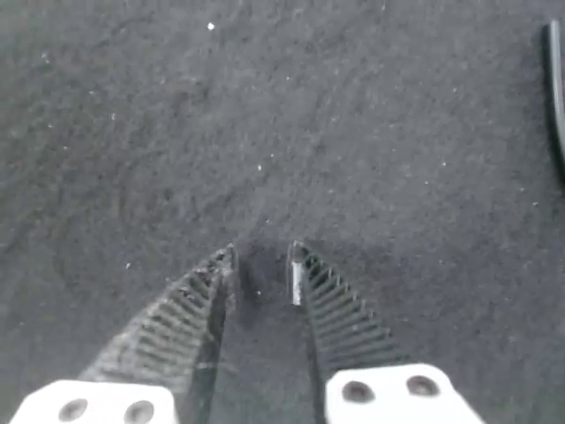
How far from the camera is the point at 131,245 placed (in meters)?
0.13

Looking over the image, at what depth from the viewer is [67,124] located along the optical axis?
0.12 meters

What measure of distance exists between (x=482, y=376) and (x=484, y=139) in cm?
7.5

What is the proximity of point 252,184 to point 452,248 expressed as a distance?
6.6 centimetres

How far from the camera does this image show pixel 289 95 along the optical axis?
12.5 centimetres

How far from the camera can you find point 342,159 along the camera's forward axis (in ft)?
0.41

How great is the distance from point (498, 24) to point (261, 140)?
0.08 meters

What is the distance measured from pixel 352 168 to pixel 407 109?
0.03m

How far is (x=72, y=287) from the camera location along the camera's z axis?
0.13 meters

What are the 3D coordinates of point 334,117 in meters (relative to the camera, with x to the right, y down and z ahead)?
(0.018, -0.028, 0.125)

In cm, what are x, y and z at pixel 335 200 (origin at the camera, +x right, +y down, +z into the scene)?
(1.8, -0.2, 12.6)

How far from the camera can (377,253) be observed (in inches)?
5.00

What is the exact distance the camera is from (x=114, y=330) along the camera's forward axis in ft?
0.42

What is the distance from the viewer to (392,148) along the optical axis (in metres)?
0.12

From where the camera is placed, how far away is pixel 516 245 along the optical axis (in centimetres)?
12.7

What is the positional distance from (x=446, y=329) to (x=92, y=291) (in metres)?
0.11

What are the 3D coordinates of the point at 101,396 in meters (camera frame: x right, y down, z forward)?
(-0.032, 0.034, 0.072)

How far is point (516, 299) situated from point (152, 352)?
0.11 m
